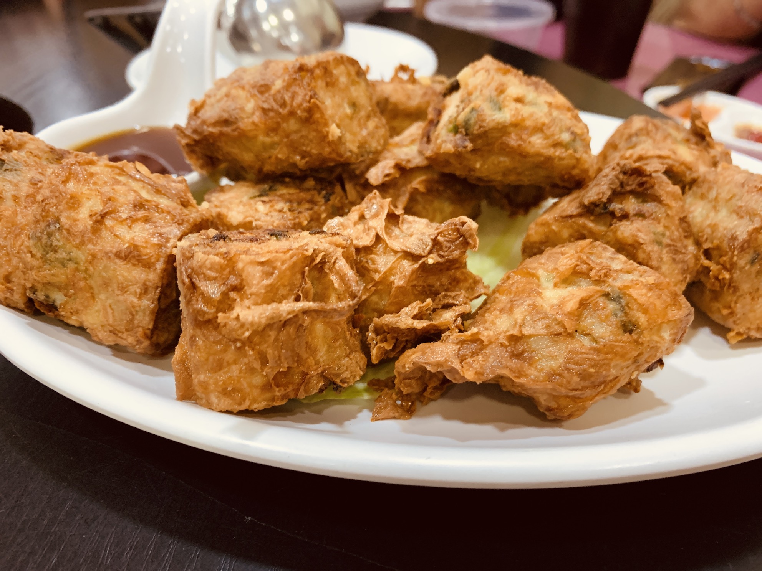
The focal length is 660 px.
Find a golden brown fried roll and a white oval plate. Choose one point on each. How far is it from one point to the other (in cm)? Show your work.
Golden brown fried roll: at (552, 333), depth ≈ 13.2 cm
White oval plate: at (353, 45), depth ≈ 35.1 cm
Difference in the image plane ≈ 14.6 cm
Depth difference = 35.1 − 13.2 = 21.9 cm
Straight-line distance = √(difference in the image plane² + depth difference²) = √(14.6² + 21.9²) = 26.3 cm
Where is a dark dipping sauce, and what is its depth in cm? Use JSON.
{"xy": [142, 148], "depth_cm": 21.5}
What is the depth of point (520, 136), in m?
0.155
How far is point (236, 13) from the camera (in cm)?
31.2
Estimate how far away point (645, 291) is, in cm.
13.5
